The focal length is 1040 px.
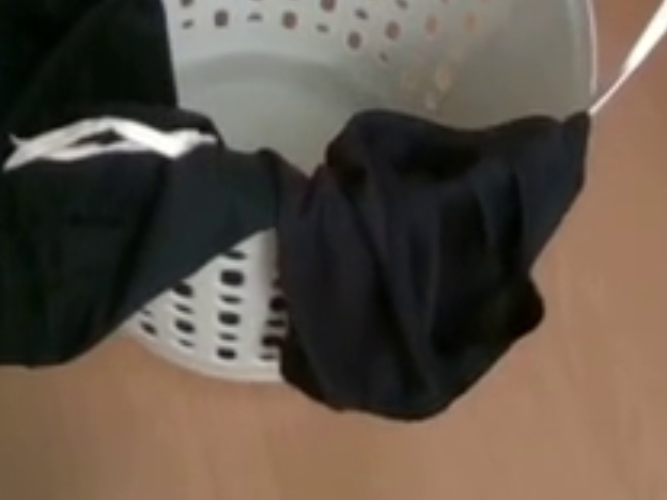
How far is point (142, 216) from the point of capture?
52.5 centimetres

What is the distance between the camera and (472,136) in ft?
1.96

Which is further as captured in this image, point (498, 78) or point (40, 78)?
point (498, 78)

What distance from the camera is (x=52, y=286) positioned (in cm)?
51.0

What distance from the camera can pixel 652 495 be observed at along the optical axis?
0.85 meters

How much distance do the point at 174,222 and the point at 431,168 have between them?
14.7 centimetres

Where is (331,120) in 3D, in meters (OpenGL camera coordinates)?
(-0.001, 0.121, -0.965)

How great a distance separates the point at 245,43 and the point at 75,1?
0.44m

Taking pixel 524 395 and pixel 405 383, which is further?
pixel 524 395

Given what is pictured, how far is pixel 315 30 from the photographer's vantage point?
3.092ft

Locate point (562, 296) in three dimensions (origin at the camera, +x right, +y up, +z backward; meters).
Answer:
(0.200, -0.040, -0.935)

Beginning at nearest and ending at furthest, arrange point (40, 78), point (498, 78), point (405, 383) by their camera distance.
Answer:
point (40, 78) < point (405, 383) < point (498, 78)

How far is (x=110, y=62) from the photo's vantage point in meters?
0.54

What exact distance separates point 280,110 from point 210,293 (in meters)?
0.34

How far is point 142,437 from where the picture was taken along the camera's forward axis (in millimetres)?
823

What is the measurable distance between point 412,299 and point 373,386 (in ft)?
0.25

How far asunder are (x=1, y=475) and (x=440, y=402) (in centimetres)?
37.2

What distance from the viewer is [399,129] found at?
1.964 feet

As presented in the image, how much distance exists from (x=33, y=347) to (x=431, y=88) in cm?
49.1

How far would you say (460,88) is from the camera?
2.839 ft

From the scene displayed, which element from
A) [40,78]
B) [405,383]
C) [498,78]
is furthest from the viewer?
[498,78]

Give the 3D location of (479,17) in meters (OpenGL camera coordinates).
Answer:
(0.115, 0.183, -0.821)

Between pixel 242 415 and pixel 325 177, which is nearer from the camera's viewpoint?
pixel 325 177
